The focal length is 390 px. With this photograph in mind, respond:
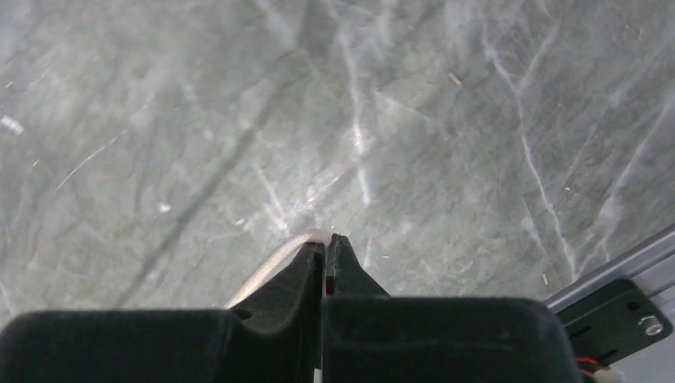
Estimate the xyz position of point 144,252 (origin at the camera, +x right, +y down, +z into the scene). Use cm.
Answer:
(-10.1, 3.2, 20.5)

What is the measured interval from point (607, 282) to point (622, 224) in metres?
0.04

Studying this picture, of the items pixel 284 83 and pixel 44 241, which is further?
pixel 44 241

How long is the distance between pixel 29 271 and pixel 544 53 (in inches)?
10.70

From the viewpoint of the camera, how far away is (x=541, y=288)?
0.23m

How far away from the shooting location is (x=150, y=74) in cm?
15.5

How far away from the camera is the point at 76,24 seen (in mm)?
144

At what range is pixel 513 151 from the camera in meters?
0.18

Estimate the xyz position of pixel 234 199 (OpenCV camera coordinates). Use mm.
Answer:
(-49, 4, 189)

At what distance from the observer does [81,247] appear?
0.20 metres

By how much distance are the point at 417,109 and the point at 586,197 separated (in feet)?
0.35

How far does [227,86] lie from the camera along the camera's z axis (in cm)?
15.9

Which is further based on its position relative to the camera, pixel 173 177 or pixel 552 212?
pixel 552 212

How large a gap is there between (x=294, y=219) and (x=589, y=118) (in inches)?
5.70

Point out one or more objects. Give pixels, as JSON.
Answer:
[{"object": "lace", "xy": [273, 261]}]

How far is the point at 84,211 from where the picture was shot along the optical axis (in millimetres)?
189

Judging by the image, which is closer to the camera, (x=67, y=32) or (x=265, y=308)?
(x=265, y=308)

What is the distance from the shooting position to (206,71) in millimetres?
155
